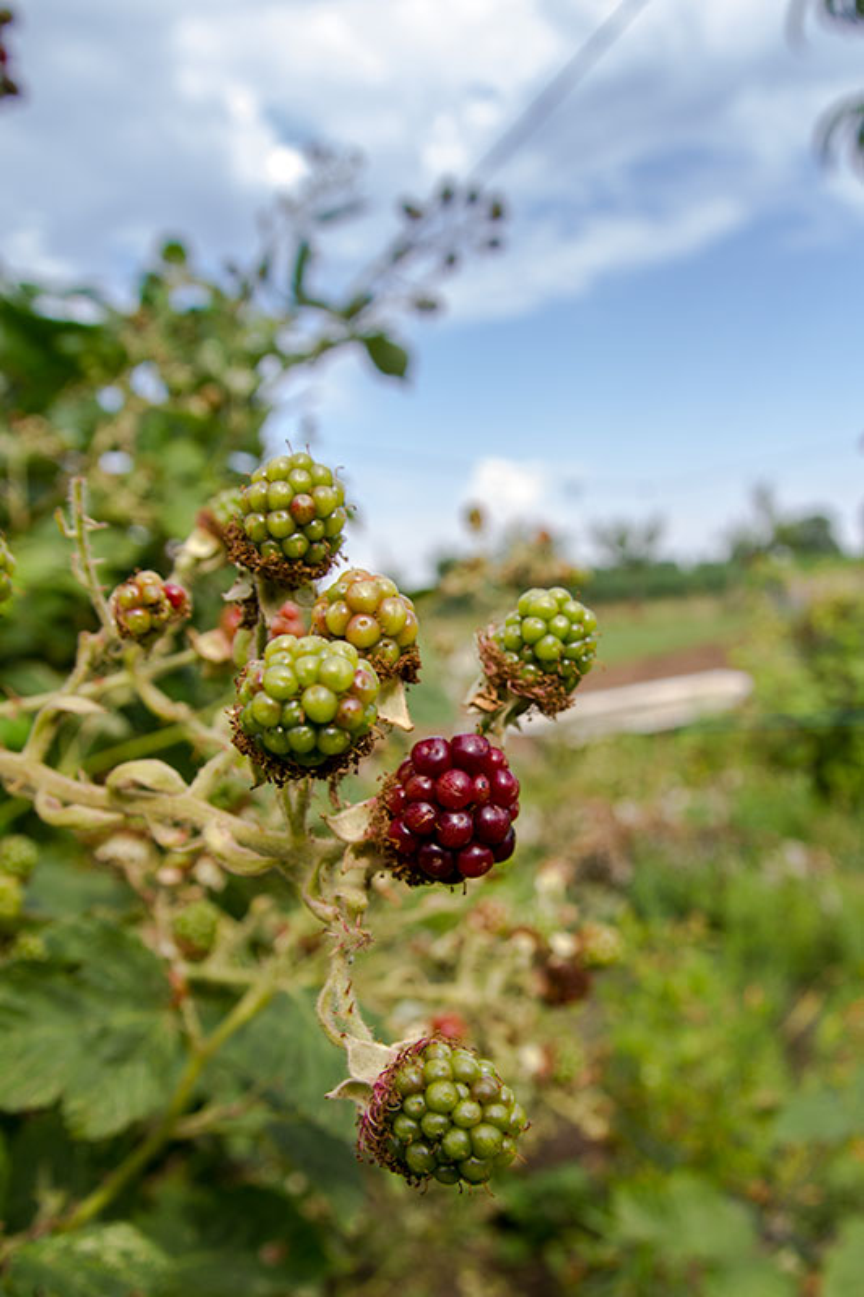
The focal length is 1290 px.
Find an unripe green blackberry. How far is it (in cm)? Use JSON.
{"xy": [441, 1117], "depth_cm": 14.7}
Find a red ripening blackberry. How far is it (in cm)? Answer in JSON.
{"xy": [448, 811], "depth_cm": 15.3}
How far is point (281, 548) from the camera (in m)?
0.165
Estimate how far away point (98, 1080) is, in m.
0.222
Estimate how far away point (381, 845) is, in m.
0.158
